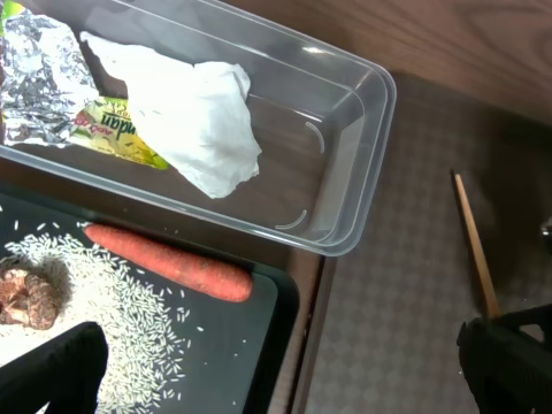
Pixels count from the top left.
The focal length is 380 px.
distance camera to the carrot: 284 millimeters
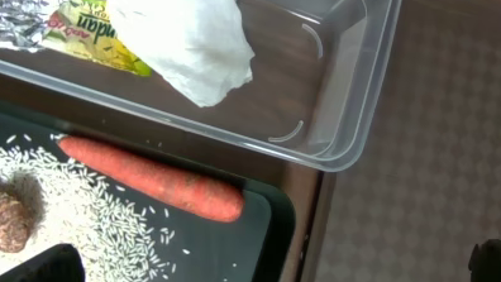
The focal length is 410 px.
distance camera to the white tissue: 290 millimeters
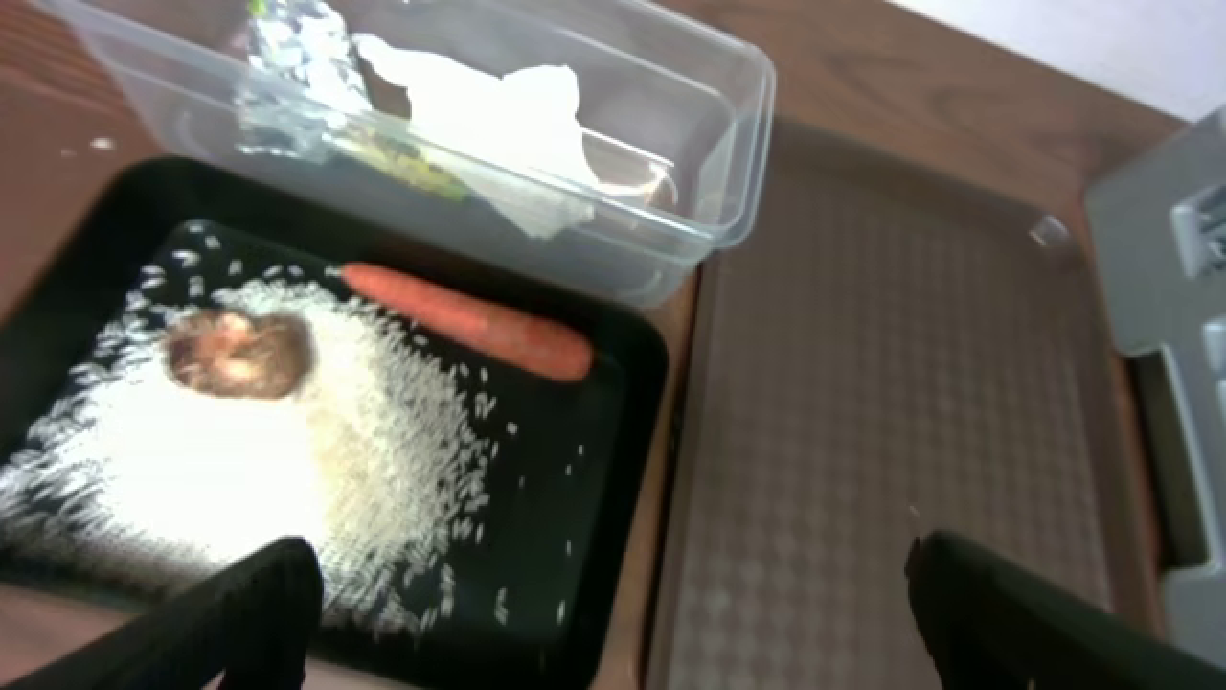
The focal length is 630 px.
distance camera to the carrot: 315 millimeters
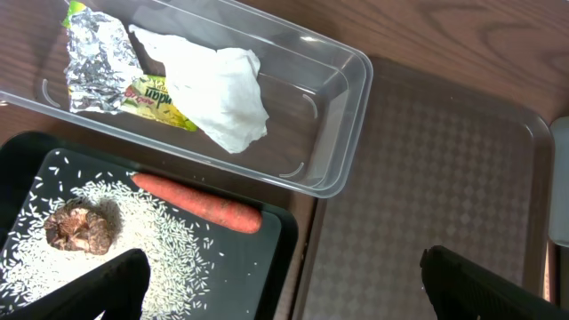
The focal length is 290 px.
distance camera to the foil wrapper: 282 millimeters
